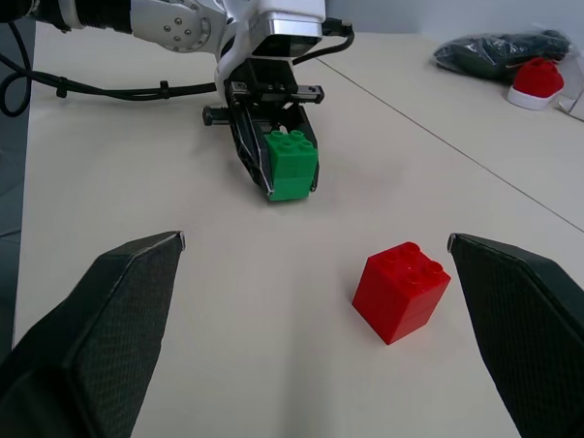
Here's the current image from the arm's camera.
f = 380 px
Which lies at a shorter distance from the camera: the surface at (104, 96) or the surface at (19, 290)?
the surface at (19, 290)

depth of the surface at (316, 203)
28.2 centimetres

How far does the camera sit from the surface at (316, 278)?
22.4 centimetres

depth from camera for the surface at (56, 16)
29.7 centimetres

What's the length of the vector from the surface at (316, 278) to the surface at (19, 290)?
15.3 centimetres

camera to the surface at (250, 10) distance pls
25.2 centimetres

